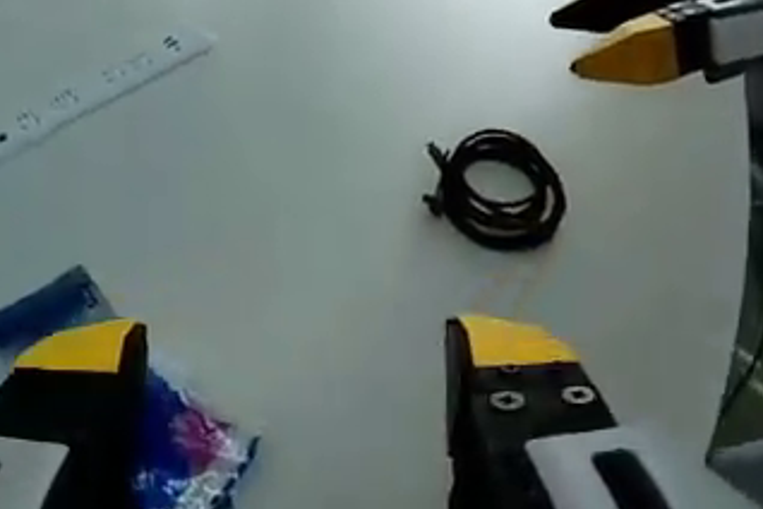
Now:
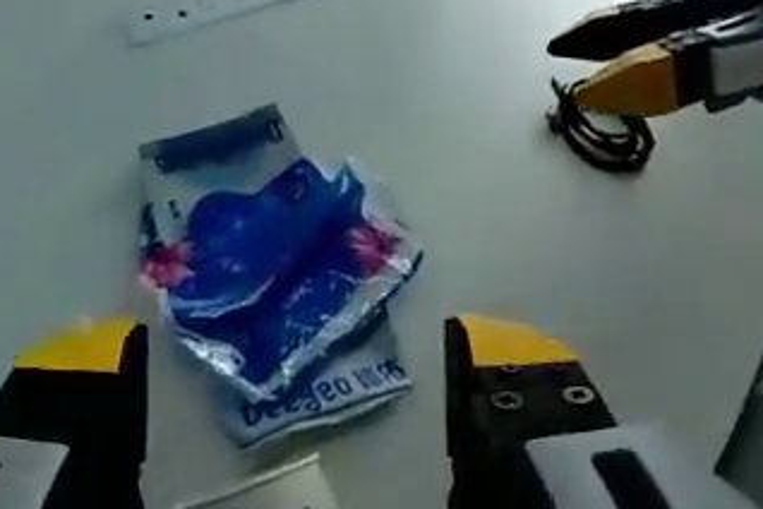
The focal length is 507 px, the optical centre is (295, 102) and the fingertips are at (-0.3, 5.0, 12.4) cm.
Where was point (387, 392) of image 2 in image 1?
out of view
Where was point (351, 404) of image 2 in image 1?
out of view
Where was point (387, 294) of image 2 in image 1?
[223, 487]
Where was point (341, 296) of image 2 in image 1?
[172, 495]
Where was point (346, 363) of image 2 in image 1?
out of view
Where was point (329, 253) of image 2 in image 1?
[153, 448]
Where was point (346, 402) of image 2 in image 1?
out of view
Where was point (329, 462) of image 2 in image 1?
out of view
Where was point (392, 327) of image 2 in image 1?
out of view
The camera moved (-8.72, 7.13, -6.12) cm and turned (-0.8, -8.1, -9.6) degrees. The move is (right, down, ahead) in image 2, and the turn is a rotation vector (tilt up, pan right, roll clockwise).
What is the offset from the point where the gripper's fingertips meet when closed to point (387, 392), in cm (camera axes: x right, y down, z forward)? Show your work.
In image 1: out of view, so can't triangulate
Depth ~ 22.5 cm
Right of the camera ~ 4.7 cm
Down from the camera ~ 14.8 cm
From the fingertips = (right, down, depth) - fingertips = (4.7, 14.8, 22.5) - (-0.3, 5.0, 12.4) = (5.0, 9.8, 10.1) cm
Would closing now pinch that exact spot? no
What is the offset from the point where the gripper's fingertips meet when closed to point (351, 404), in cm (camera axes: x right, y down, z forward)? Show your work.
In image 1: out of view, so can't triangulate
Depth ~ 21.8 cm
Right of the camera ~ 2.8 cm
Down from the camera ~ 15.0 cm
From the fingertips = (right, down, depth) - fingertips = (2.8, 15.0, 21.8) - (-0.3, 5.0, 12.4) = (3.1, 10.0, 9.4) cm
Would closing now pinch that exact spot? no
